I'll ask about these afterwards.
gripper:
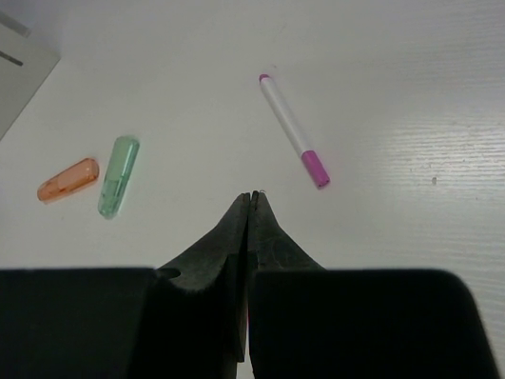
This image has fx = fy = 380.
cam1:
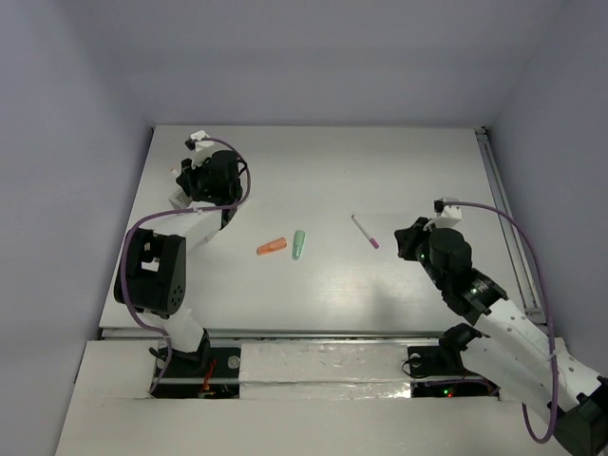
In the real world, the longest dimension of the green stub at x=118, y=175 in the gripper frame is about 8.8 cm.
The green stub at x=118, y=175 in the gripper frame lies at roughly 38.6 cm from the camera.
